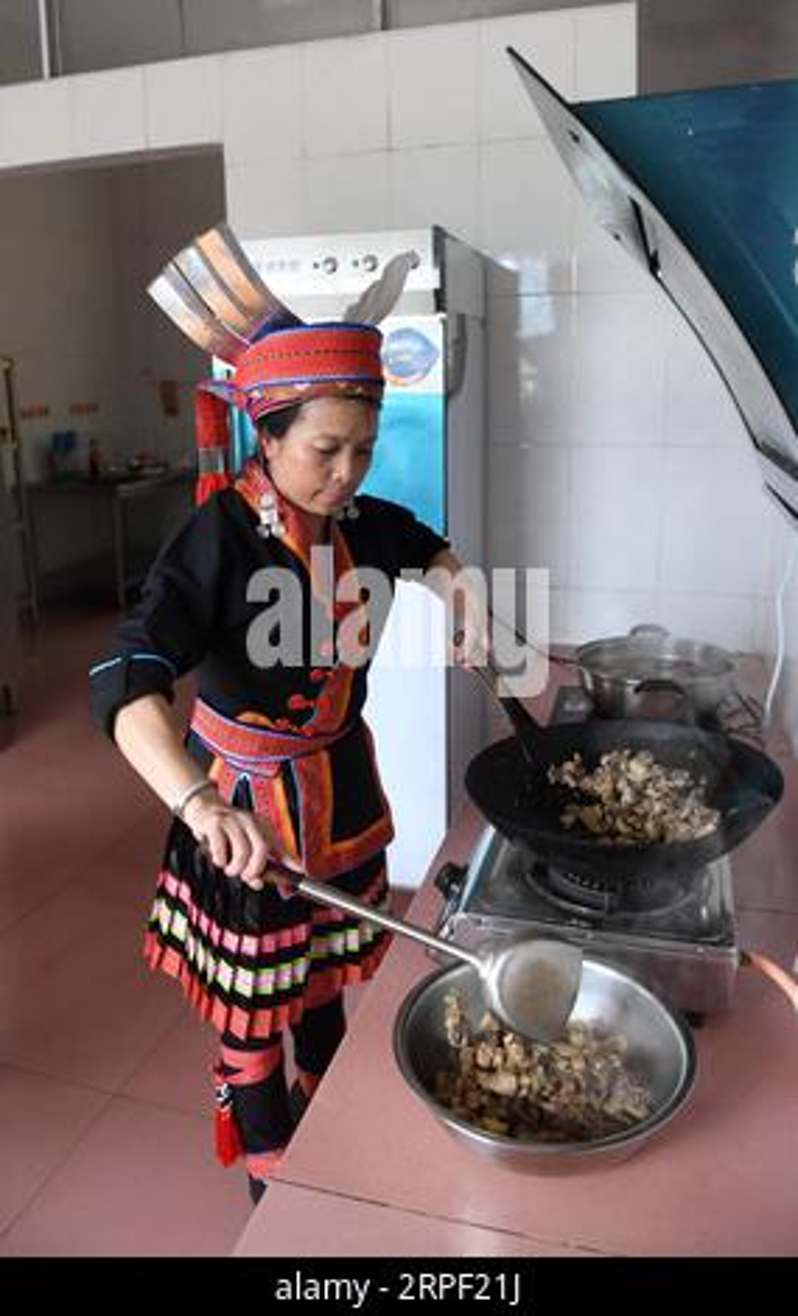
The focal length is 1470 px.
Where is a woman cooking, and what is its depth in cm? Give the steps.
Pixel: (270, 723)
Edges: (253, 1194), (295, 320)
Apparent size = √((295 − 253)² + (1194 − 320)²) = 875 px
Physical size ≈ 130.0 cm
Distance from the camera = focal length × physical size / apparent size = 1470 × 130.0 / 875 = 218.4 cm
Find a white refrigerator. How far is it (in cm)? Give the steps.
Pixel: (424, 485)
Edges: (390, 233), (418, 883)
Apparent size = √((418 − 390)² + (883 − 233)²) = 651 px
Physical size ≈ 163.2 cm
Distance from the camera = focal length × physical size / apparent size = 1470 × 163.2 / 651 = 368.5 cm
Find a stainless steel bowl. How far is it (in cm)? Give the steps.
Pixel: (592, 1009)
Edges: (396, 1054), (695, 1073)
Apparent size = √((695 − 396)² + (1073 − 1054)²) = 300 px
Physical size ≈ 34.9 cm
Distance from the camera = focal length × physical size / apparent size = 1470 × 34.9 / 300 = 171.0 cm
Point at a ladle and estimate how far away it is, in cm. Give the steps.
Pixel: (499, 967)
Edges: (281, 875), (572, 1003)
Apparent size = √((572 − 281)² + (1003 − 875)²) = 318 px
Physical size ≈ 36.9 cm
Distance from the camera = focal length × physical size / apparent size = 1470 × 36.9 / 318 = 170.6 cm
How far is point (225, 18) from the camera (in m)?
4.201
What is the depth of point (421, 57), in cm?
391.1
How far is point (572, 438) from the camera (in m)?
4.105
